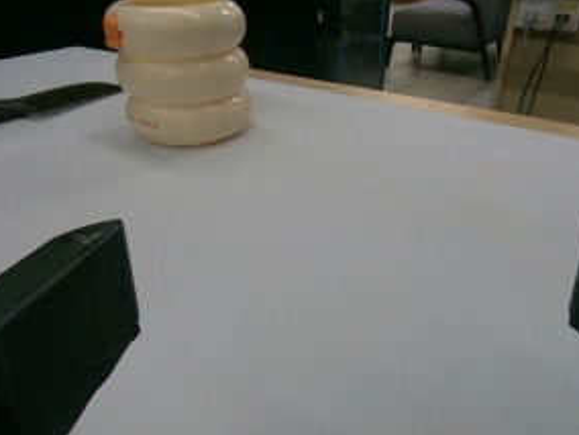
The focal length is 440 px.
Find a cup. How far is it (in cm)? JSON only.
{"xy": [180, 80], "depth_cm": 31.7}
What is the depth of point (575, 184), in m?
0.299
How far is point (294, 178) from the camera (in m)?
0.308
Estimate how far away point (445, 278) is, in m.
0.217
